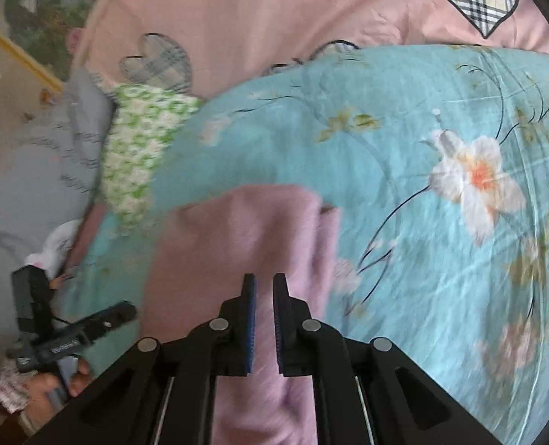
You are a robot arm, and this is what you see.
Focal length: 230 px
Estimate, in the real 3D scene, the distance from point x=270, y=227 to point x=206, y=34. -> 33.3 centimetres
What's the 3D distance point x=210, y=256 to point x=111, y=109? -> 53.1 centimetres
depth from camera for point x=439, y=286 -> 14.9 centimetres
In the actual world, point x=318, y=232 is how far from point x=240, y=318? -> 12.9 centimetres
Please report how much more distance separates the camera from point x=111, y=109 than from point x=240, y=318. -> 35.4 centimetres
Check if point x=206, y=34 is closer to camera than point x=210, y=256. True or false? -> false
